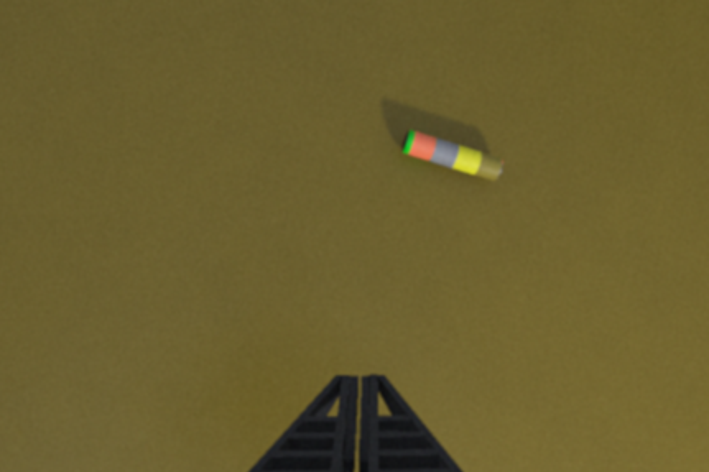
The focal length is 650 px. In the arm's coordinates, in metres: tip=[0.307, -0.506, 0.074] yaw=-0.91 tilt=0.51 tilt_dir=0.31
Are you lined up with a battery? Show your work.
Battery: pixel (451, 155)
Where the gripper would land: (321, 373)
Offset right in the picture ~ 0.054 m
Offset up in the picture ~ 0.091 m
Picture right, in the arm's axes = (cos(yaw), sin(yaw)) = (cos(-0.91), sin(-0.91)) = (0.614, -0.790)
Picture up, in the arm's axes = (-sin(yaw), cos(yaw)) = (0.790, 0.614)
Move = offset right * picture right + offset up * picture up = 0.054 * (0.614, -0.790) + 0.091 * (0.790, 0.614) = (0.105, 0.013) m
Goal = tip + move = (0.307, -0.506) + (0.105, 0.013) = (0.412, -0.493) m
Distance to move = sqrt(0.105**2 + 0.013**2) = 0.106 m
Lined up (within 0.02 m)? 0.106 >= 0.02, so no
